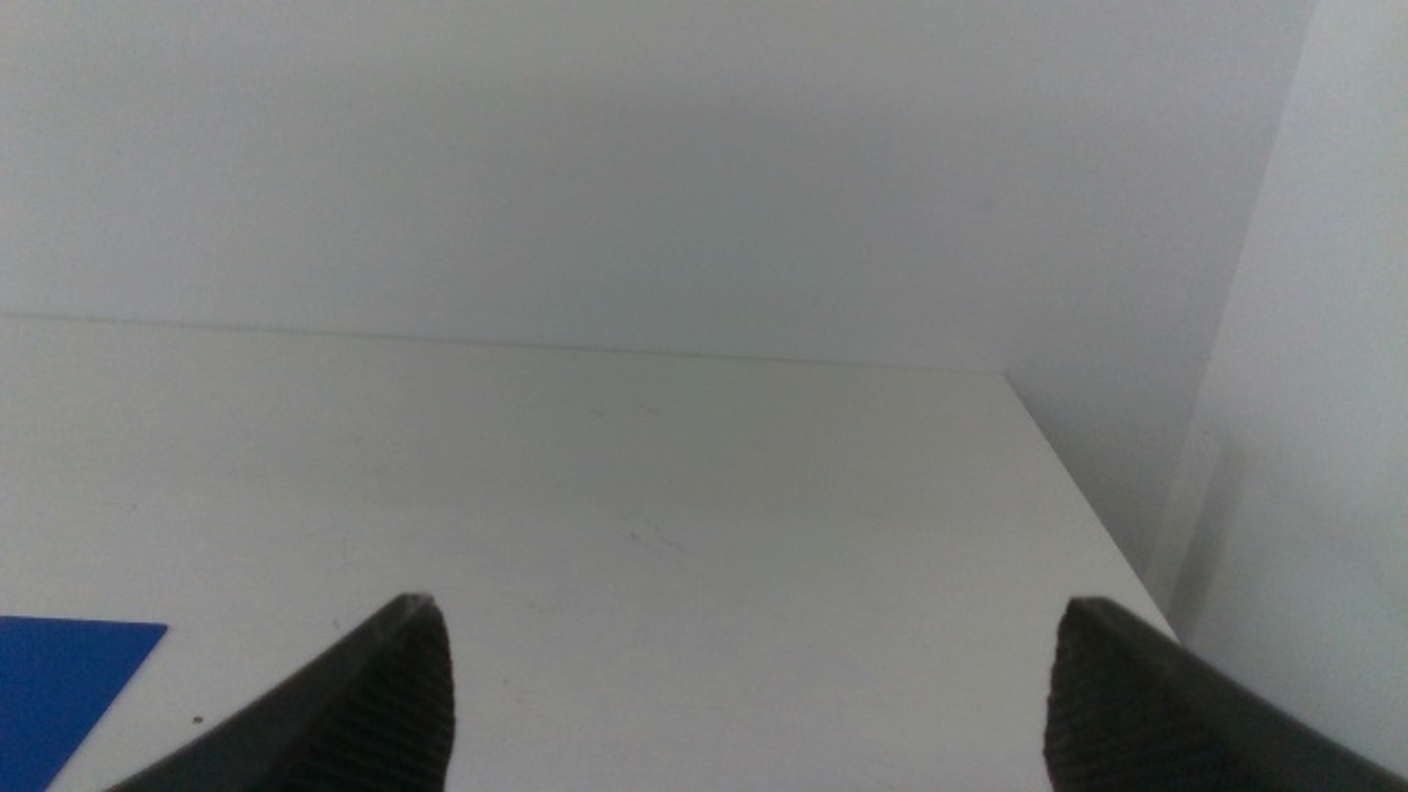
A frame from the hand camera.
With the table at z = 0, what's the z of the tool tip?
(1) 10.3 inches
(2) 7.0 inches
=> 2
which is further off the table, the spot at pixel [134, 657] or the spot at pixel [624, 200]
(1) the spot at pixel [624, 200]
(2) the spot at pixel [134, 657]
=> 1
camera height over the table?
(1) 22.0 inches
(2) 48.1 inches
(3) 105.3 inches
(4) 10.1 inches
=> 4
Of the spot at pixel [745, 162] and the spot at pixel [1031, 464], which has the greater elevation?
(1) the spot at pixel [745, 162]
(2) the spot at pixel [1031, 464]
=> 1
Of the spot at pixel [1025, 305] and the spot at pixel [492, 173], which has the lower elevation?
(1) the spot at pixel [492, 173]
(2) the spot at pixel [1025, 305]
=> 2
